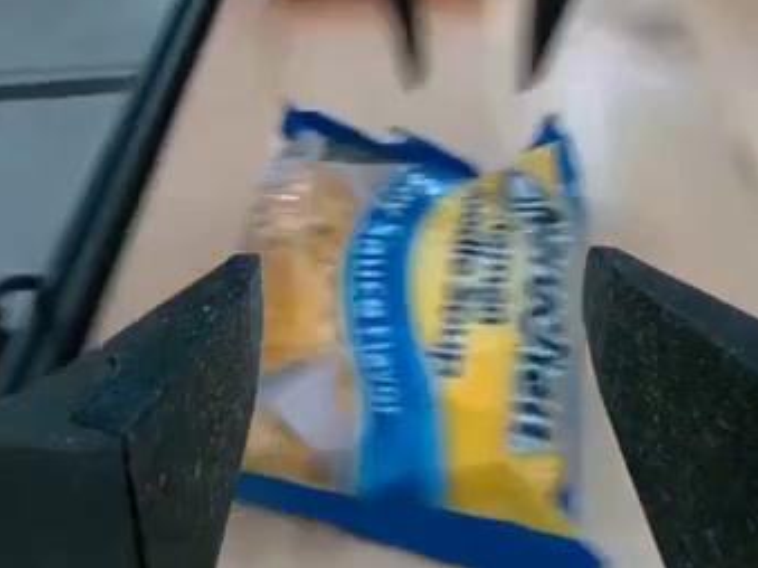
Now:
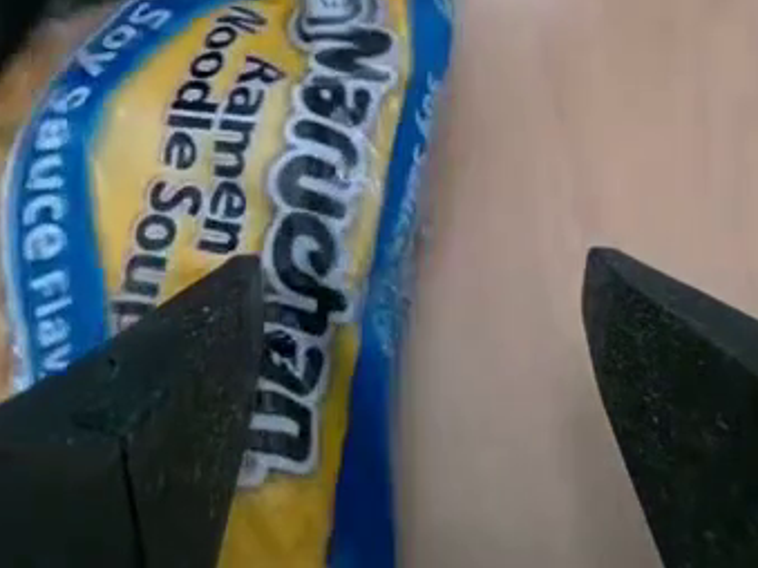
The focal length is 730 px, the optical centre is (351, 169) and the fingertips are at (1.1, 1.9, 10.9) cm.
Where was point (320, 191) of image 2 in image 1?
[548, 293]
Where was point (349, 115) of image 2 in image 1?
[556, 254]
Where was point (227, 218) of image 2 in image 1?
[497, 306]
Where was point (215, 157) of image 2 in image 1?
[487, 272]
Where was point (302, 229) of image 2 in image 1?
[540, 313]
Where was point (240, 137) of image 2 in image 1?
[500, 262]
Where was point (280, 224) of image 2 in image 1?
[528, 310]
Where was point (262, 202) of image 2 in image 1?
[517, 298]
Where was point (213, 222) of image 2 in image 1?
[489, 308]
